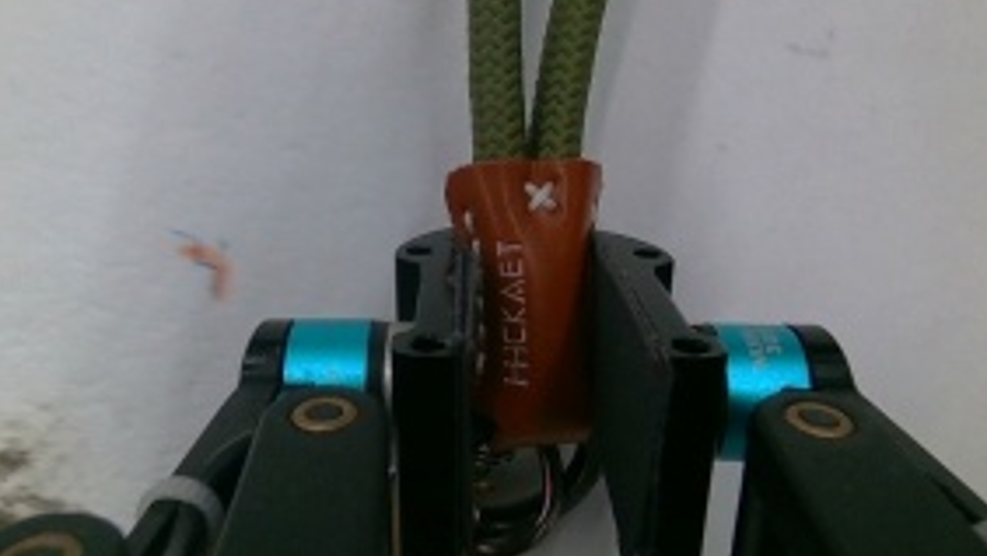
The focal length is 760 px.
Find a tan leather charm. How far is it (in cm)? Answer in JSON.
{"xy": [523, 201], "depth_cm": 8.7}
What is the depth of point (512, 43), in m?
0.090
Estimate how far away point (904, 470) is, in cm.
6.3
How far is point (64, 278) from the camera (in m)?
0.129
